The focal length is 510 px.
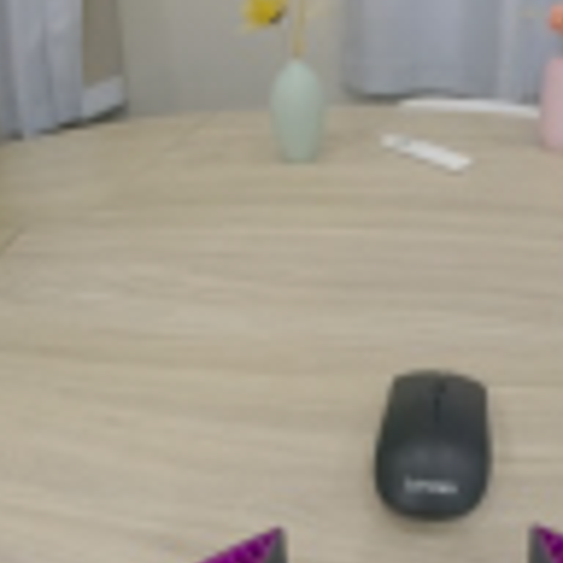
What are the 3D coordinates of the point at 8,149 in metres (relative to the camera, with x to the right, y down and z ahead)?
(-0.695, -0.336, 1.098)

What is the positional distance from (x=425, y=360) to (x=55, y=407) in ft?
0.867

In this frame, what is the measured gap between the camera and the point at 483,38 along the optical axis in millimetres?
1089

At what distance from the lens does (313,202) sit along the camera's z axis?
56.3cm

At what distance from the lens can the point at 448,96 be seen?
4.085 feet

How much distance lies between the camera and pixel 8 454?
303 millimetres

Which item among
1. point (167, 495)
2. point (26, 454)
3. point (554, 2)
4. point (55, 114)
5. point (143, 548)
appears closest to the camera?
point (143, 548)

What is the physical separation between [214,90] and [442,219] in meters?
1.075

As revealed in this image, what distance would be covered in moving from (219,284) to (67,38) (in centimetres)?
110.1

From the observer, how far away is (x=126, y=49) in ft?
4.473

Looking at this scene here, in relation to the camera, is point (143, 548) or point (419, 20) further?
point (419, 20)

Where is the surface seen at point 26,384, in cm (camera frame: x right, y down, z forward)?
(-20.6, 7.1, 36.2)

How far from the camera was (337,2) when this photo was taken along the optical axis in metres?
1.187

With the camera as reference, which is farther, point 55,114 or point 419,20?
point 55,114

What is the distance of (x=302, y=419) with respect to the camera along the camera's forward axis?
0.986ft

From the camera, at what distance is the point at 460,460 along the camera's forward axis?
0.723ft

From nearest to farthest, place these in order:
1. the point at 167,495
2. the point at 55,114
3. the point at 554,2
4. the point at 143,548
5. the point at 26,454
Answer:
the point at 143,548
the point at 167,495
the point at 26,454
the point at 554,2
the point at 55,114

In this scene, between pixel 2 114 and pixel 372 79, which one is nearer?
pixel 372 79

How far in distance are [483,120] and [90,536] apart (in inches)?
33.12

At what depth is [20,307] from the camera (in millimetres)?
460

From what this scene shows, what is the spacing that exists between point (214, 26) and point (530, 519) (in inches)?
54.76

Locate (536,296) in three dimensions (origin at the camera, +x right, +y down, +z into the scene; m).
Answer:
(0.203, 0.009, 0.376)
